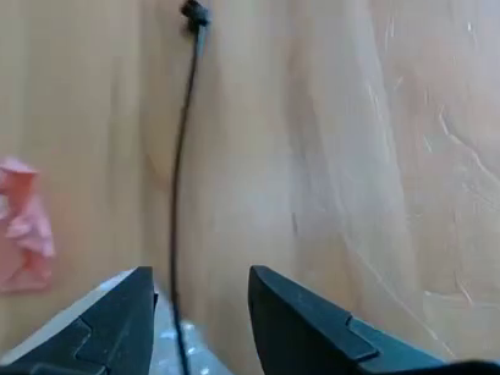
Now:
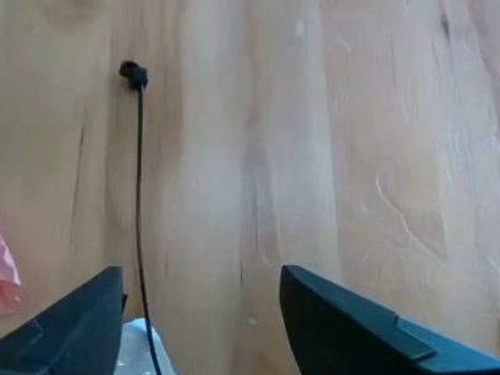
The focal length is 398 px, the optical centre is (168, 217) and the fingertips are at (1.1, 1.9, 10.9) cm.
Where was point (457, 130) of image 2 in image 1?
out of view
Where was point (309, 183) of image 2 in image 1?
[364, 132]
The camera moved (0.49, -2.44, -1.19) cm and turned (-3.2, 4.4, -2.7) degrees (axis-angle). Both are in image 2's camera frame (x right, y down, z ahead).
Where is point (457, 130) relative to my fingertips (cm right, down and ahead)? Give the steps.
In image 1: out of view, so can't triangulate
Depth ~ 16.3 cm
Right of the camera ~ 12.0 cm
Down from the camera ~ -3.7 cm
From the fingertips = (right, down, depth) - fingertips = (12.0, -3.7, 16.3) - (1.1, 1.9, 10.9) = (10.9, -5.6, 5.4) cm
Would the fingertips close on that exact spot? no
